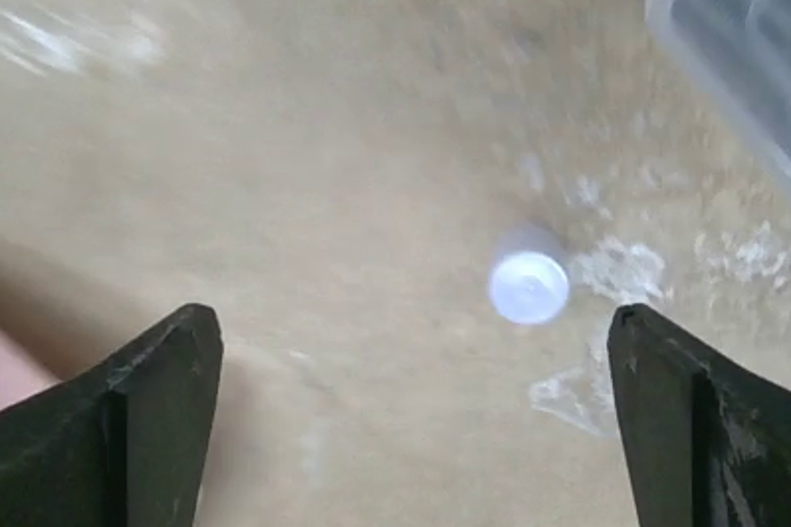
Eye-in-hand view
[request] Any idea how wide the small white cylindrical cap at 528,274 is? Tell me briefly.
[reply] It measures about 0.019 metres.
